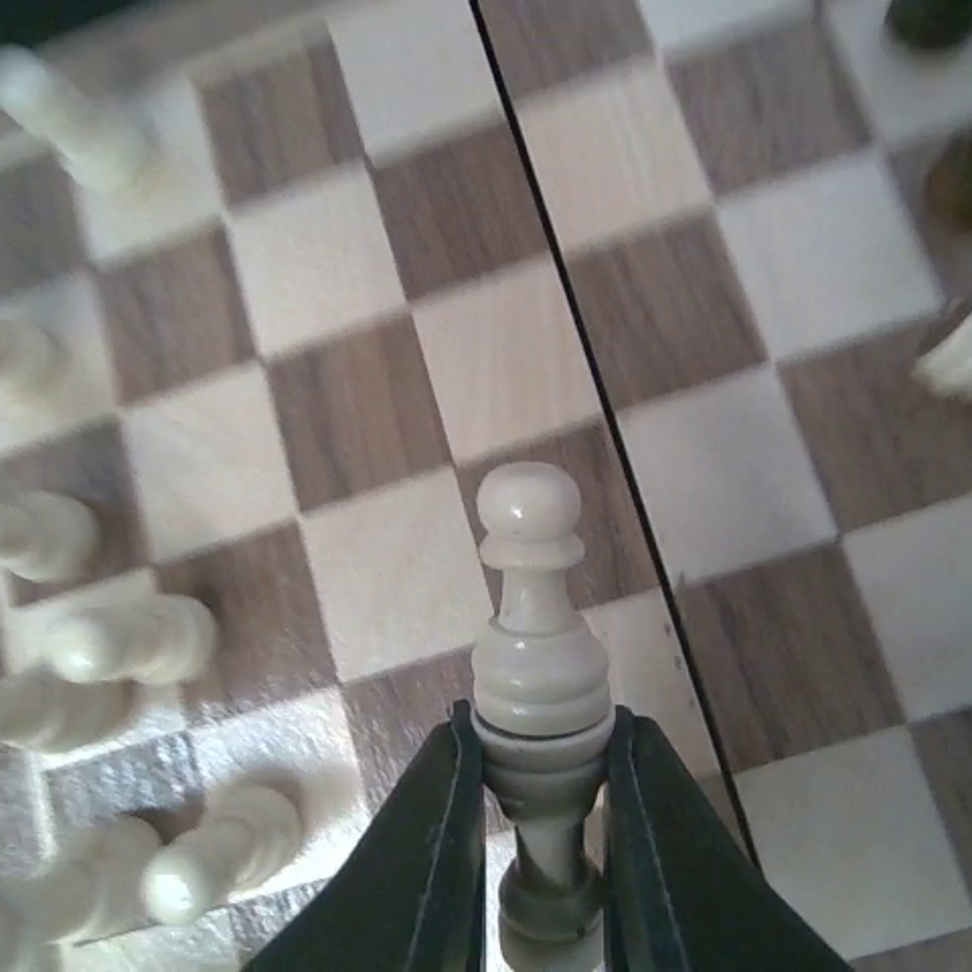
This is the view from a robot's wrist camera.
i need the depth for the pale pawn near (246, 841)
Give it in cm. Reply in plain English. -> Relative to the camera, the pale pawn near (246, 841) sits at a depth of 12.2 cm.
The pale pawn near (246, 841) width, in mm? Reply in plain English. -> The pale pawn near (246, 841) is roughly 12 mm across.
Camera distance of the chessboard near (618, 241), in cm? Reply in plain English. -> Relative to the camera, the chessboard near (618, 241) sits at a depth of 14.0 cm.
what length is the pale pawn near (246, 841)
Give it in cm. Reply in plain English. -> At full length, the pale pawn near (246, 841) measures close to 2.8 cm.
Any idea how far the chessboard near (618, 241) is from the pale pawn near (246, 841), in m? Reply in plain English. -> The 3D distance between the chessboard near (618, 241) and the pale pawn near (246, 841) comes to 0.117 m.
